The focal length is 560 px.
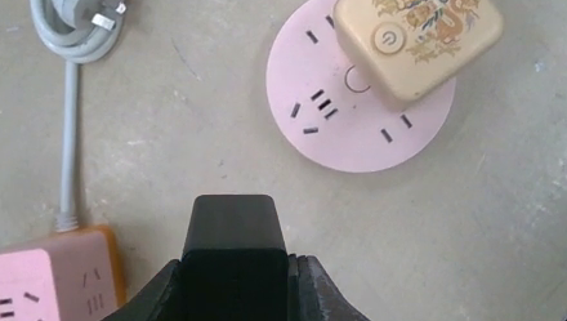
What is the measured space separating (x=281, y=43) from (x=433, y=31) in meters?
0.09

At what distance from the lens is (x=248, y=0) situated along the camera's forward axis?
13.07 inches

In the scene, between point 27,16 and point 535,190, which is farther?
point 27,16

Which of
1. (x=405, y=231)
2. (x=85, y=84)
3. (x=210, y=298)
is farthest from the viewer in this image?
(x=85, y=84)

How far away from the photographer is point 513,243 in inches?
12.47

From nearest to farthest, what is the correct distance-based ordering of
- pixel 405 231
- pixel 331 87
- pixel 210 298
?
1. pixel 210 298
2. pixel 331 87
3. pixel 405 231

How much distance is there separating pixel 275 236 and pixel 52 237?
21.4cm

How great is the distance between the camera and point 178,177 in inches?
13.40

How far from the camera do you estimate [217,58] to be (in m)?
0.34

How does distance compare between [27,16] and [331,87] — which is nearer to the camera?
[331,87]

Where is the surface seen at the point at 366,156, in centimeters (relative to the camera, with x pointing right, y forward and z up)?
(4.5, 29.9, 0.2)

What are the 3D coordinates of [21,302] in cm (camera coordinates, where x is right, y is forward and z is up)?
(-12.4, 25.8, -6.7)

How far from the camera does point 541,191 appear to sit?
0.31 meters

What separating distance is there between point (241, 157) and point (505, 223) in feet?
0.52

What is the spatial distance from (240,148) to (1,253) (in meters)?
0.14

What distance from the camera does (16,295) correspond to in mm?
258

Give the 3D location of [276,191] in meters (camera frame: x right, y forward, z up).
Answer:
(-0.004, 0.333, -0.019)

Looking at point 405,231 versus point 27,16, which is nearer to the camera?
point 405,231

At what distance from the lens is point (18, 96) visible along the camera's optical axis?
35.2cm

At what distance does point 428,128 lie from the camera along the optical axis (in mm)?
293

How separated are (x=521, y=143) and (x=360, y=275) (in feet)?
0.39

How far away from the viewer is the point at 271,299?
0.13 m

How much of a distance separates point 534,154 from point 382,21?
138mm
